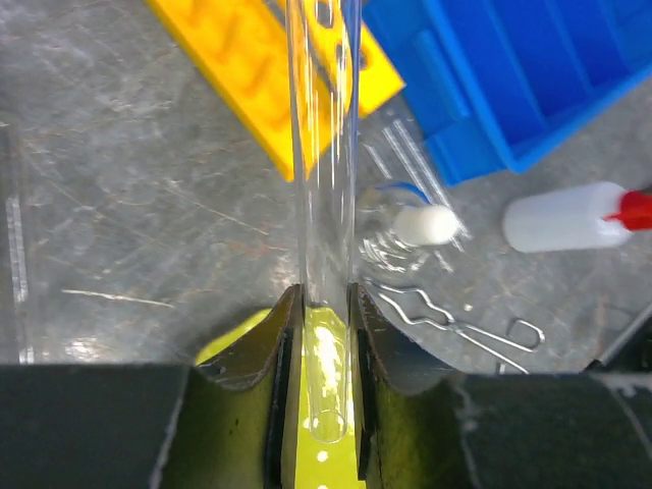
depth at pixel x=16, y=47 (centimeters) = 26.1
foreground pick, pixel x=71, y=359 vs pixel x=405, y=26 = pixel x=71, y=359
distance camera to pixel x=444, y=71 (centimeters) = 31.9
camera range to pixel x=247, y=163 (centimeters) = 31.8
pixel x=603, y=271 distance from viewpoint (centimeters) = 48.8
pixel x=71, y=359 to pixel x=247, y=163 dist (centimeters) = 18.4
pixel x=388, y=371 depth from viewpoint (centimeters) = 7.3
